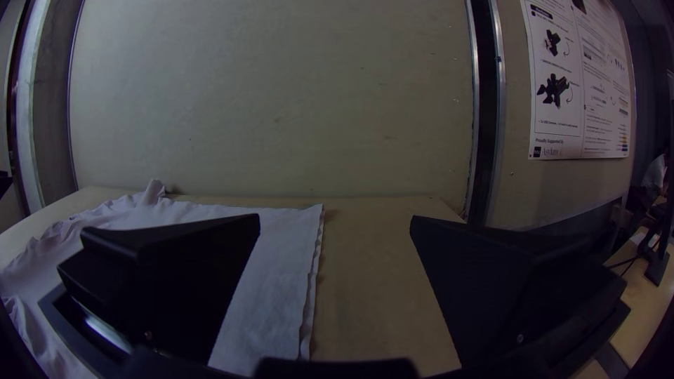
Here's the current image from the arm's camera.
sensor-to-spot at pixel x=452, y=276 distance: 6.9 cm
depth at the spot at pixel x=181, y=15: 48.4 cm
the spot at pixel x=366, y=194 camera distance: 58.0 cm
viewer distance to the spot at pixel x=228, y=283: 7.3 cm
camera-to-spot at pixel x=160, y=164 distance: 56.8 cm
the spot at pixel x=160, y=164 → the spot at pixel x=463, y=184 length: 85.4 cm
camera depth of the spot at pixel x=253, y=209: 48.3 cm
